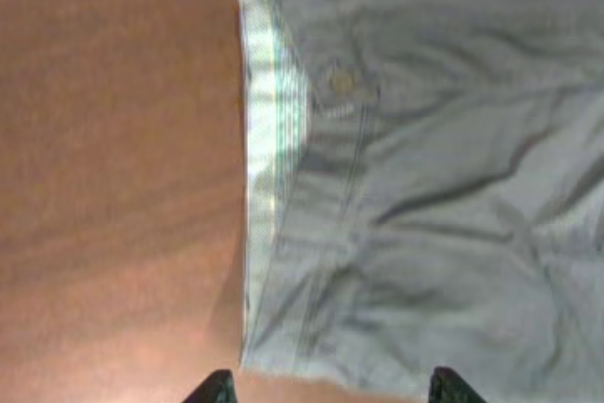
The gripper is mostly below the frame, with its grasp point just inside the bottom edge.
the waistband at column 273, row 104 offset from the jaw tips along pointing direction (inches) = 11.5
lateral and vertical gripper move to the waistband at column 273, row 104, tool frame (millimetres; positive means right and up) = [-44, -30]
